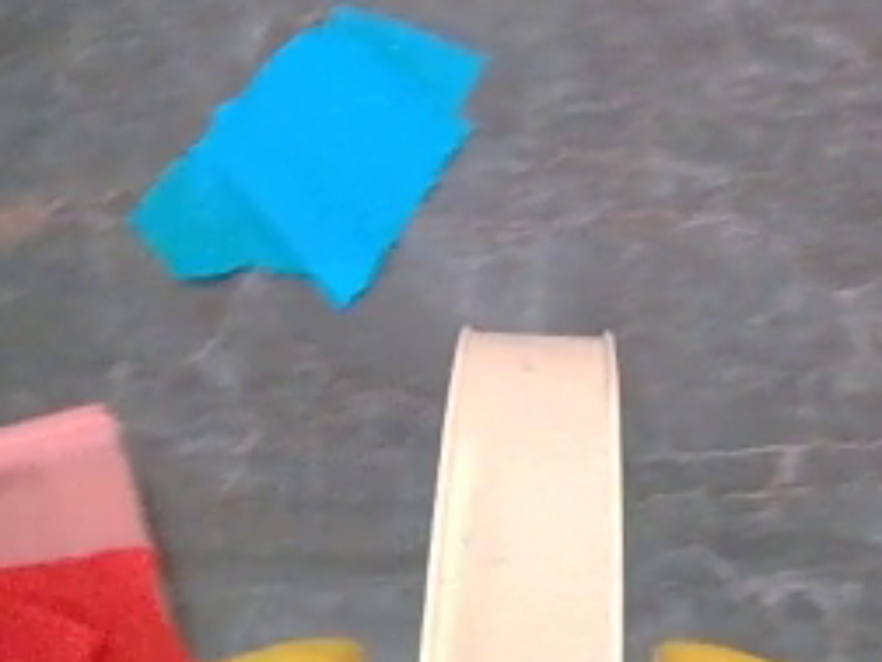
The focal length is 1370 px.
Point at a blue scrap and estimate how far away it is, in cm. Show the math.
Pixel: (306, 176)
Opposite edges: (231, 102), (407, 218)
Span in the image = √((407 − 231)² + (218 − 102)²) = 211 px
Actual span ≈ 5.6 cm
Distance = focal length × actual span ÷ span in the image = 1370 × 5.6 ÷ 211 = 36.4 cm
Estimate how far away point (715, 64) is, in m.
0.37
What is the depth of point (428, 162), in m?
0.35
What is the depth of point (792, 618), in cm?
29.4
